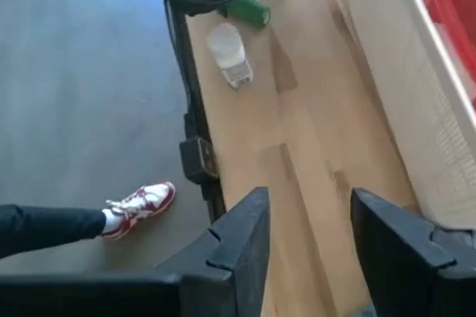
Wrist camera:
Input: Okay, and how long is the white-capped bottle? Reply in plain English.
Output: About 7.9 cm.
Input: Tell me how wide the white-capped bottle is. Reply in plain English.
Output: It measures about 3.5 cm.
